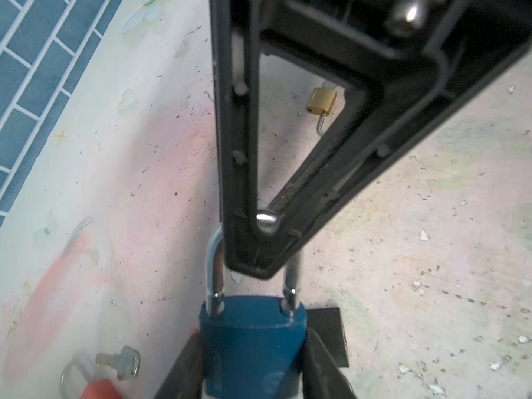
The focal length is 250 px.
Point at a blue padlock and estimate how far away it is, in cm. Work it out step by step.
Position in the image: (252, 328)
Endpoints: (201, 310), (306, 321)
Size in the image = √((306 − 201)² + (321 − 310)²) = 106 px
Physical size ≈ 3.7 cm
Depth = focal length × physical size ÷ size in the image = 250 × 3.7 ÷ 106 = 8.7 cm
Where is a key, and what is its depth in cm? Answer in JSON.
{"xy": [123, 362], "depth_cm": 22.1}
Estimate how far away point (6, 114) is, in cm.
38.6
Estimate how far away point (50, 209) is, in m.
0.344
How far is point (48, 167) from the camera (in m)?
0.380
